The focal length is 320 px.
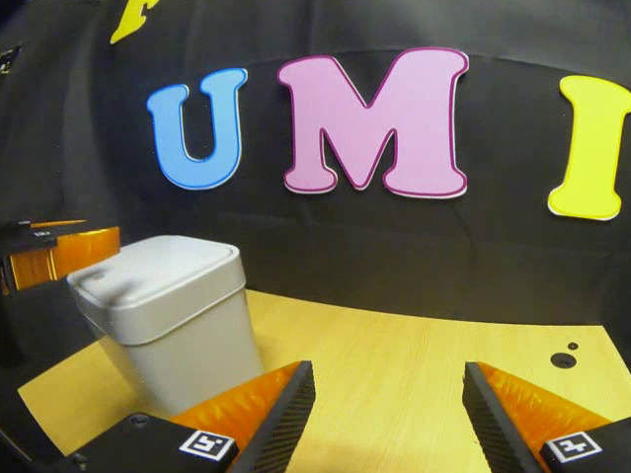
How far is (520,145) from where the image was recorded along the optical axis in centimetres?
42.8

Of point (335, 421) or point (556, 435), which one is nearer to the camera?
point (556, 435)

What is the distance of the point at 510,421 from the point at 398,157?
51.1 centimetres

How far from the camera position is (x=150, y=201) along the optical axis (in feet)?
2.596

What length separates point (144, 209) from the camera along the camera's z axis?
81.6 cm

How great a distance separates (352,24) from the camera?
0.457 meters

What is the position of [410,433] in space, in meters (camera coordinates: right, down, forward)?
(0.119, 0.323, 0.353)

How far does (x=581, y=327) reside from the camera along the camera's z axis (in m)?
0.506

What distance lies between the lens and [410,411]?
0.399 metres

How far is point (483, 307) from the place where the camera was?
594mm

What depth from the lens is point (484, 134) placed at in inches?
17.64

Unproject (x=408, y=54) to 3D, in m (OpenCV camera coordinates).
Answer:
(0.140, -0.356, 0.438)

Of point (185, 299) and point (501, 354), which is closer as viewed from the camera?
point (185, 299)

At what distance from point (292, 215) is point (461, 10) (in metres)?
0.581

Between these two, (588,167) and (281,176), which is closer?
(588,167)

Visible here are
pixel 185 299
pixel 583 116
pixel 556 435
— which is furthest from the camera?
pixel 583 116

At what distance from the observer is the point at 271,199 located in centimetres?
67.4

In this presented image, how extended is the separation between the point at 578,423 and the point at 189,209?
83.9 cm

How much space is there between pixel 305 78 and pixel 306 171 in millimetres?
207

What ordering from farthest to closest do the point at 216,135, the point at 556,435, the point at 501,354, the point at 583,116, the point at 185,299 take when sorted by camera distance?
1. the point at 216,135
2. the point at 501,354
3. the point at 583,116
4. the point at 185,299
5. the point at 556,435

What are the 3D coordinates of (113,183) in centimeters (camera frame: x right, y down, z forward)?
(-64.9, -18.7, 83.0)

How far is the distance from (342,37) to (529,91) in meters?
0.353

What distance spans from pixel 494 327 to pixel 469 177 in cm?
38.7
